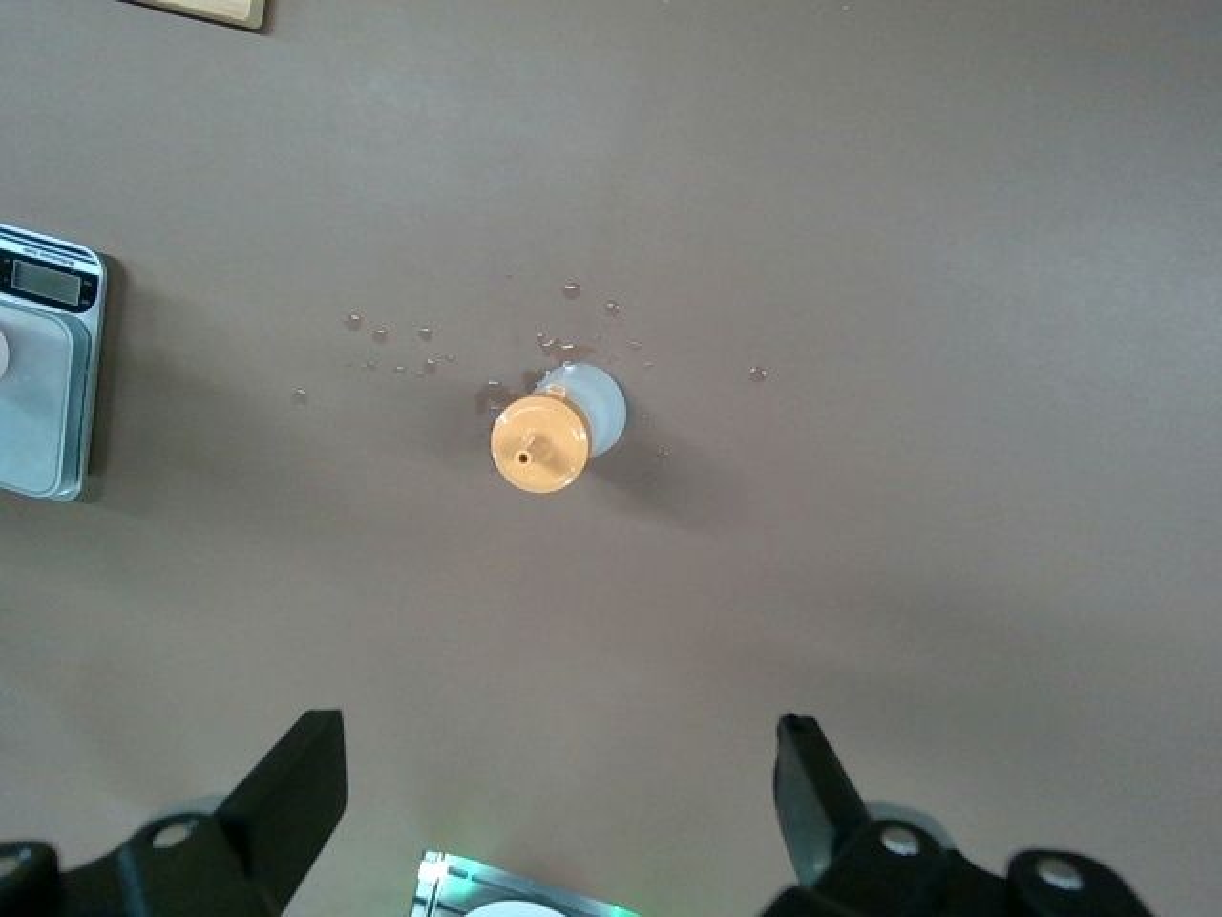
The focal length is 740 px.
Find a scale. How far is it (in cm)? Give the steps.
Location: (52, 281)
Endpoints: (53, 239), (53, 499)
Span in pixels = 499 - 239 = 260 px
Physical span: about 19.9 cm
Depth = focal length * physical span / span in pixels = 740 * 19.9 / 260 = 56.6 cm
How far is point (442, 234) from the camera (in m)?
0.538
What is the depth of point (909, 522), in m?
0.541
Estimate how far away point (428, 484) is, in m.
0.576
